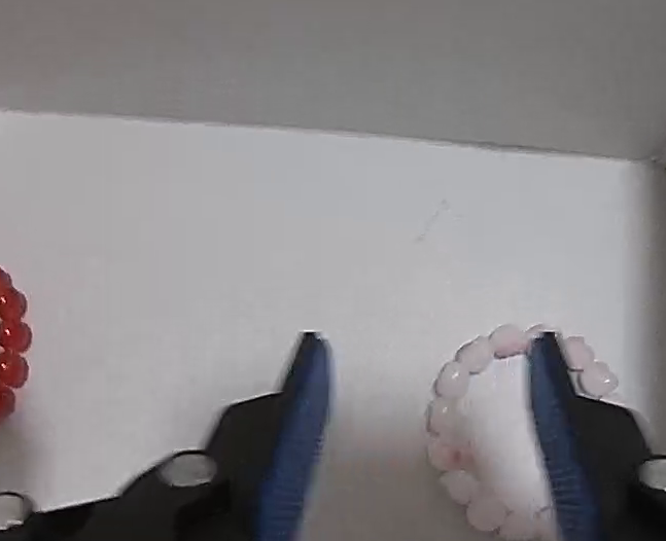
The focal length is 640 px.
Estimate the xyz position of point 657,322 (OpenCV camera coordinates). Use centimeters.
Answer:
(11.3, 2.1, 20.3)

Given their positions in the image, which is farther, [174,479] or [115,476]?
[115,476]

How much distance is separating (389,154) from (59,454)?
173 millimetres

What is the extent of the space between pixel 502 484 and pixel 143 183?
180 mm

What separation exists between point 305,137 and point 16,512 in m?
0.20

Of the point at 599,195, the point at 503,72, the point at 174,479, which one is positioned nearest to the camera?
the point at 174,479

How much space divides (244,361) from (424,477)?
73 millimetres

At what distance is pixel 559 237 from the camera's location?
221 mm

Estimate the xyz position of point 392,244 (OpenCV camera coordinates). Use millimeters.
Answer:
(22, -10, 230)

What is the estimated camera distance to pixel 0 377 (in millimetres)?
222

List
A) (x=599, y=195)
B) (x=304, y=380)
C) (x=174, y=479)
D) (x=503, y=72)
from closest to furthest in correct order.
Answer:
1. (x=174, y=479)
2. (x=304, y=380)
3. (x=503, y=72)
4. (x=599, y=195)

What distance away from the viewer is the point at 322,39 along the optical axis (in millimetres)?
199

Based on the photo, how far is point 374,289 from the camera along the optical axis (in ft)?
0.74

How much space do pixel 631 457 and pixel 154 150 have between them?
22.8 centimetres

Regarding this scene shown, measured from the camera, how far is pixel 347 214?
9.32 inches

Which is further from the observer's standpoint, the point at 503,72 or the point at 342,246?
the point at 342,246

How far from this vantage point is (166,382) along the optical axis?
0.22 m

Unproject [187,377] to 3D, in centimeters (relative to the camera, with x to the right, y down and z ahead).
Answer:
(-5.2, 3.9, 22.2)

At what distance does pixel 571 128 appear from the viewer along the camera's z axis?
0.22 meters

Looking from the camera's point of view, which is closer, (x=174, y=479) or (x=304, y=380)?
(x=174, y=479)

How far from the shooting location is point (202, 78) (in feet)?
0.76

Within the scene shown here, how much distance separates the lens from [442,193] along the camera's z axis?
234 millimetres

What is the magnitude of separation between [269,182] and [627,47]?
0.465ft
